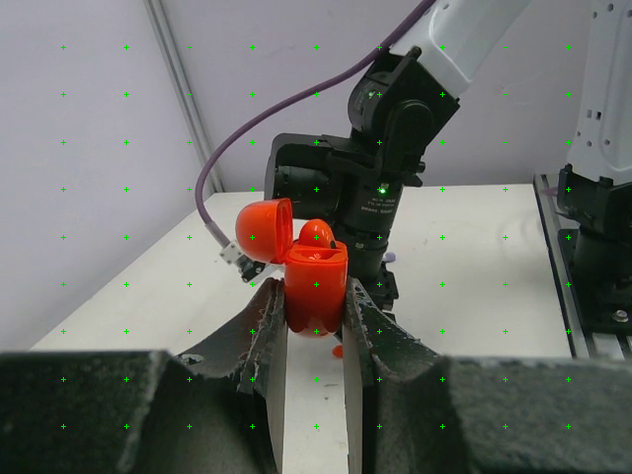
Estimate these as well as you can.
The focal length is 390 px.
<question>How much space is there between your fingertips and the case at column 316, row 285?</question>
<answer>The gap is 2.9 centimetres.</answer>
